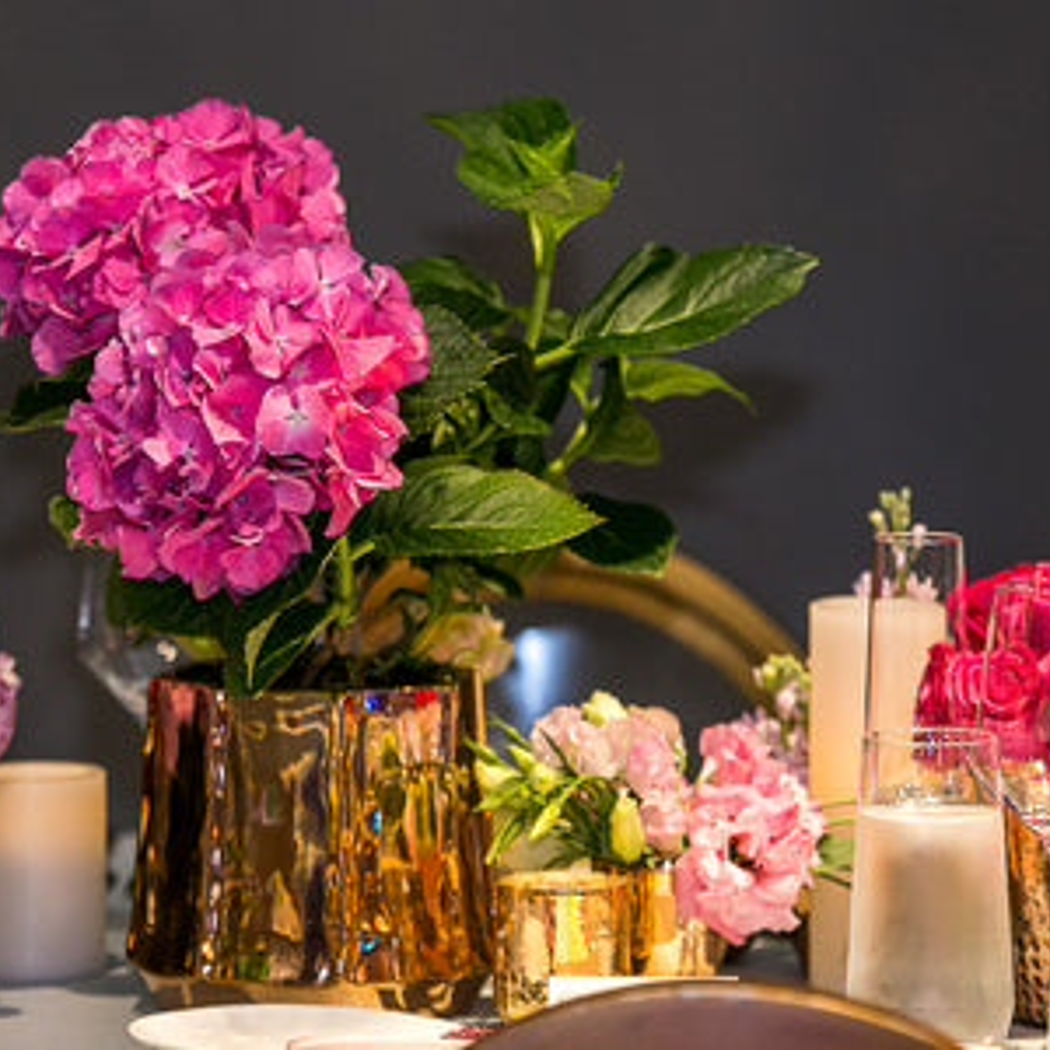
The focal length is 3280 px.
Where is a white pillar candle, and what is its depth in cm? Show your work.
Pixel: (834, 764)
Endpoints: (831, 992), (838, 596)
Apparent size = √((838 - 831)² + (992 - 596)²) = 396 px
Physical size ≈ 19.3 cm
Distance from the camera = focal length · physical size / apparent size = 3280 · 19.3 / 396 = 159.9 cm
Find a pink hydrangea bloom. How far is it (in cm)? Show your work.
Pixel: (208, 341)
Endpoints: (124, 120), (292, 565)
Apparent size = √((292 - 124)² + (565 - 120)²) = 476 px
Physical size ≈ 21.2 cm
Distance from the camera = focal length · physical size / apparent size = 3280 · 21.2 / 476 = 146.1 cm
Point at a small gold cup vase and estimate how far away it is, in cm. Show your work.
Pixel: (593, 932)
Endpoints: (498, 943), (712, 932)
Apparent size = √((712 - 498)² + (943 - 932)²) = 214 px
Physical size ≈ 9.8 cm
Distance from the camera = focal length · physical size / apparent size = 3280 · 9.8 / 214 = 150.2 cm
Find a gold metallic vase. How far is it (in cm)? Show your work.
Pixel: (313, 848)
Endpoints: (138, 827), (484, 869)
Apparent size = √((484 - 138)² + (869 - 827)²) = 349 px
Physical size ≈ 16.4 cm
Distance from the camera = focal length · physical size / apparent size = 3280 · 16.4 / 349 = 154.1 cm
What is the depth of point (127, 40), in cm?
195.5
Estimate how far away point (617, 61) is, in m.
1.957
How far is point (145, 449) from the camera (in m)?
1.437
